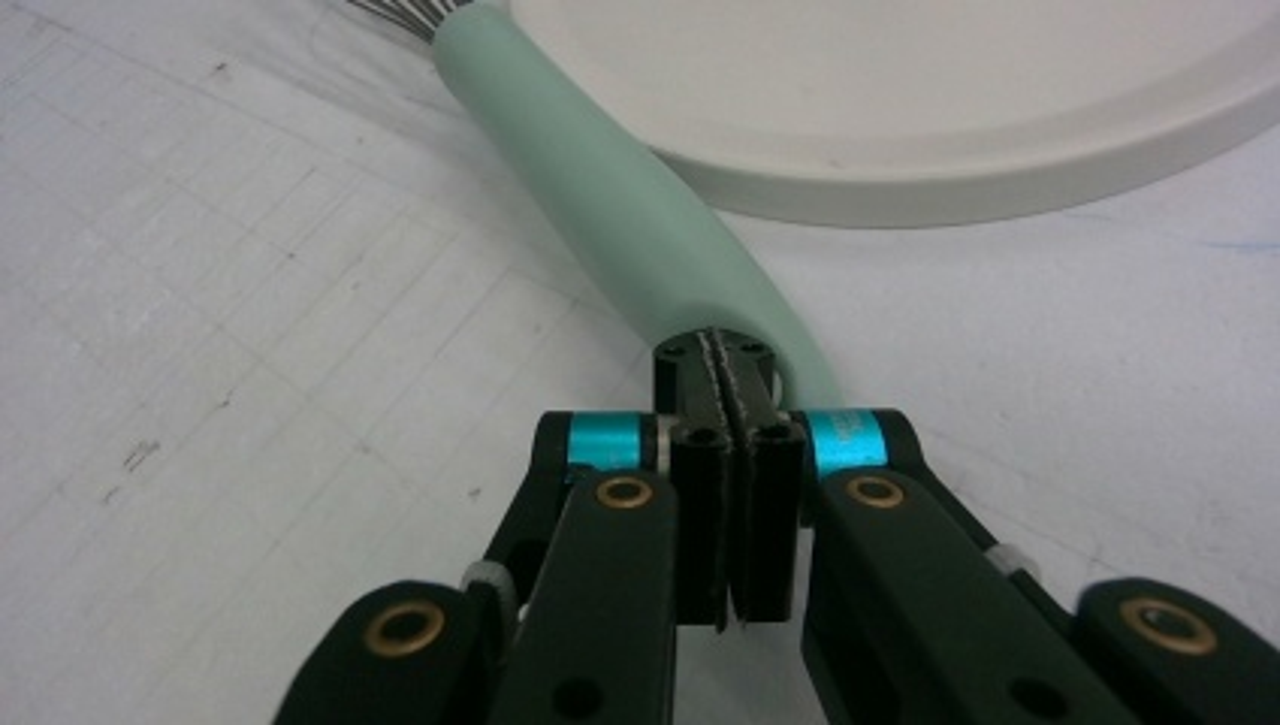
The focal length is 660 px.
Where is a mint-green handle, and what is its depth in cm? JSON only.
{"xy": [668, 264], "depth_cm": 9.8}
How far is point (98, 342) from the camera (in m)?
0.164
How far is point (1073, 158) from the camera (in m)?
0.111
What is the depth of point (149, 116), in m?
0.214
